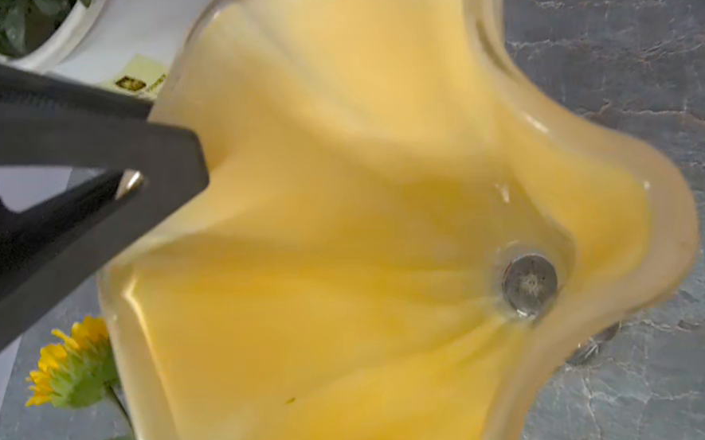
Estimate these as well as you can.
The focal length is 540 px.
<question>Quick one: the surface at <289, 223> nearer the lens than the surface at <51, 269>?</question>
<answer>no</answer>
<question>Quick one: the surface at <676, 220> nearer the lens than the surface at <382, 4>?</question>
<answer>yes</answer>
<question>Quick one: the surface at <401, 95> nearer the lens than the surface at <612, 419>?</question>
<answer>yes</answer>
<question>Let me check the distance from the surface at <289, 223> to the surface at <612, 419>. I need it in centimetres. Round it. Number only.</question>
<answer>22</answer>
<question>How far is the surface at <382, 4> away from the surface at <642, 343>? I need it in centimetres. Round it. Number only.</question>
<answer>23</answer>
